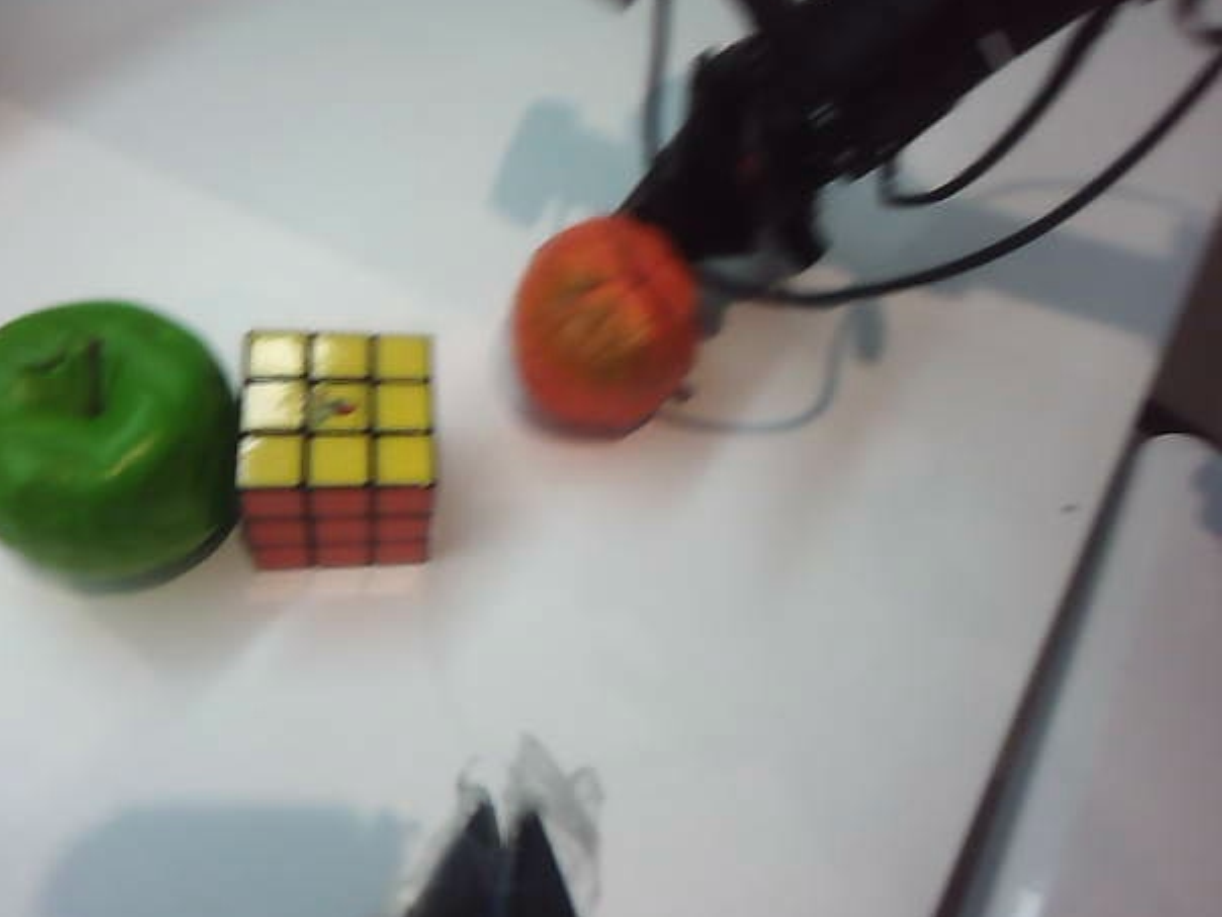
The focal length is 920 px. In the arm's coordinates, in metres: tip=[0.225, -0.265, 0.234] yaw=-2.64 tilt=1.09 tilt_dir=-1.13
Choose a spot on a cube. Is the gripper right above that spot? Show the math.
Cube: at (338, 466)
Where the gripper would land: below the picture
Error right in the picture ≈ -0.049 m
Error up in the picture ≈ 0.129 m
Picture right, in the arm's axes = (cos(yaw), sin(yaw)) = (cos(-2.64), sin(-2.64)) = (-0.877, -0.481)
Picture up, in the arm's axes = (-sin(yaw), cos(yaw)) = (0.481, -0.877)
Move = error right * picture right + error up * picture up = -0.049 * (-0.877, -0.481) + 0.129 * (0.481, -0.877) = (0.105, -0.090) m
Goal = tip + move = (0.225, -0.265) + (0.105, -0.090) = (0.330, -0.355) m
Distance to move = sqrt(0.105^2 + (-0.090)^2) = 0.138 m
Lined up (within 0.02 m)? 0.138 >= 0.02, so no
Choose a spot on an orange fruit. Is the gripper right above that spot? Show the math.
Orange fruit: at (603, 318)
Where the gripper would land: below the picture
Error right in the picture ≈ 0.028 m
Error up in the picture ≈ 0.199 m
Picture right, in the arm's axes = (cos(yaw), sin(yaw)) = (cos(-2.64), sin(-2.64)) = (-0.877, -0.481)
Picture up, in the arm's axes = (-sin(yaw), cos(yaw)) = (0.481, -0.877)
Move = error right * picture right + error up * picture up = 0.028 * (-0.877, -0.481) + 0.199 * (0.481, -0.877) = (0.071, -0.188) m
Goal = tip + move = (0.225, -0.265) + (0.071, -0.188) = (0.296, -0.453) m
Distance to move = sqrt(0.071^2 + (-0.188)^2) = 0.201 m
Lined up (within 0.02 m)? 0.201 >= 0.02, so no
